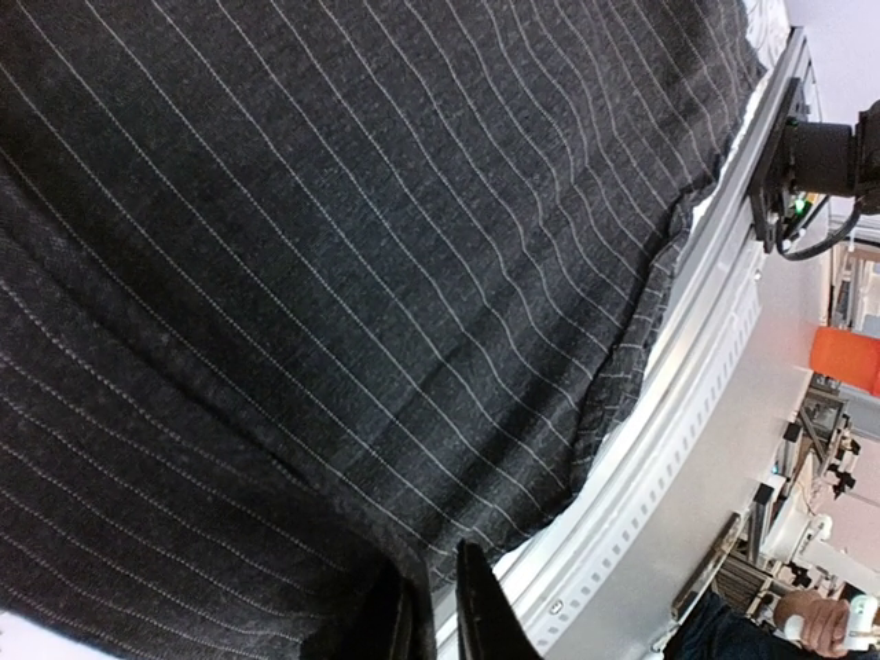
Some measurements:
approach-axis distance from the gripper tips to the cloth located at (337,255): 5.0 centimeters
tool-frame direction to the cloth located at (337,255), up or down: up
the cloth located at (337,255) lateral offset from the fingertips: left 2.5 centimeters
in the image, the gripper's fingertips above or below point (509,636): above
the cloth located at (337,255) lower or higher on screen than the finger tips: higher
